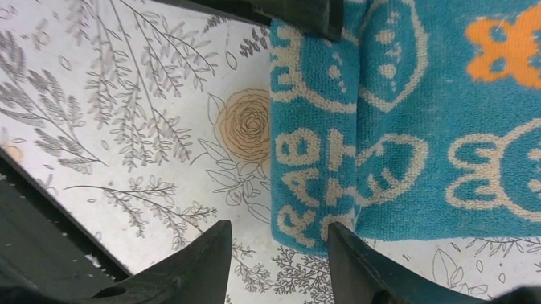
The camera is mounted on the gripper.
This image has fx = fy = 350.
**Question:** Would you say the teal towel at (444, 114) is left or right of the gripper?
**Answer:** Right.

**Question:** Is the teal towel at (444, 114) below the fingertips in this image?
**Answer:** No.

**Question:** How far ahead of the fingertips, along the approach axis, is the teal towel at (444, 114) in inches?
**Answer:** Roughly 2.1 in.

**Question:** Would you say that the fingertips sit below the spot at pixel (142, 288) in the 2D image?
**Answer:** No.

